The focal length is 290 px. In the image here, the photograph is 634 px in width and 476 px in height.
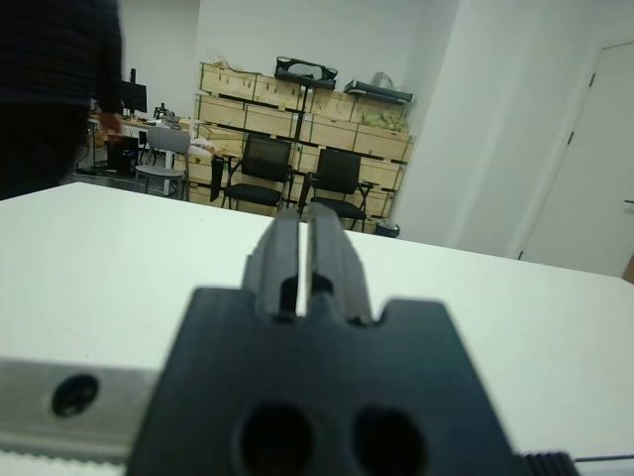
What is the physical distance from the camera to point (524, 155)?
2189 millimetres

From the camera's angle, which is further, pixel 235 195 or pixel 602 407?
pixel 235 195

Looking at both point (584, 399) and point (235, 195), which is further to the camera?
point (235, 195)

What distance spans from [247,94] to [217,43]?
2.525ft

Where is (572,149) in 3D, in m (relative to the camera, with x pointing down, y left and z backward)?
(-0.636, -1.917, -2.019)

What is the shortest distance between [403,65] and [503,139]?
116.6 cm

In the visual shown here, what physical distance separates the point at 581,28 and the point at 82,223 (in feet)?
10.037

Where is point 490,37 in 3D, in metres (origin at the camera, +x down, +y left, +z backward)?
(-1.415, -1.337, -2.012)

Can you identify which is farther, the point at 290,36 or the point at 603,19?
the point at 290,36

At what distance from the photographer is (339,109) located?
2.447 meters

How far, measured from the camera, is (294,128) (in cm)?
246.1

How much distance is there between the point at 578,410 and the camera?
26.0cm

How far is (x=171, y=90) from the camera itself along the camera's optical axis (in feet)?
11.006

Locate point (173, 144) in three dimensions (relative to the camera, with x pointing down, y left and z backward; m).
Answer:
(-0.766, 1.011, -2.349)

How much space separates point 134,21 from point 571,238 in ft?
14.805

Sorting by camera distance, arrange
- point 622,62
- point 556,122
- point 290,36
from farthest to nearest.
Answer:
point 290,36, point 556,122, point 622,62

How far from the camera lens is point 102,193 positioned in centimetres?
57.9

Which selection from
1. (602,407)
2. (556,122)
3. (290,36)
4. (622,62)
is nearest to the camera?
(602,407)

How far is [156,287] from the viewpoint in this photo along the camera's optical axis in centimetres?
31.8

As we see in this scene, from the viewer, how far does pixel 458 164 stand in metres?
2.276

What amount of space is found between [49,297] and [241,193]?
2.012 meters

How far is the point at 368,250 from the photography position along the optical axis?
0.568 m

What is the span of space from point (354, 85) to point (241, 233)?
230.0cm
